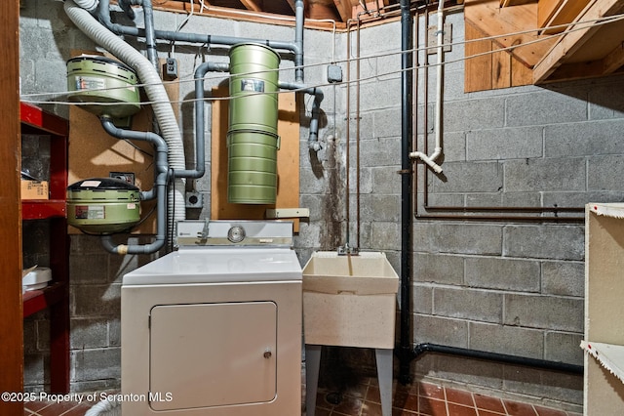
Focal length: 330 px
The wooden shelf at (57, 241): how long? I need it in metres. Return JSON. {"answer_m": 1.34}
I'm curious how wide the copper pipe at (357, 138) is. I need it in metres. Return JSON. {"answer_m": 0.02}
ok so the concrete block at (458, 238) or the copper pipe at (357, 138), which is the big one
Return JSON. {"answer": "copper pipe"}
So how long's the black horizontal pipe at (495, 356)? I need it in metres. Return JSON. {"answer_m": 0.77}
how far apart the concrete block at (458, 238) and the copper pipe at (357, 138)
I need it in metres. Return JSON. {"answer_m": 0.72}
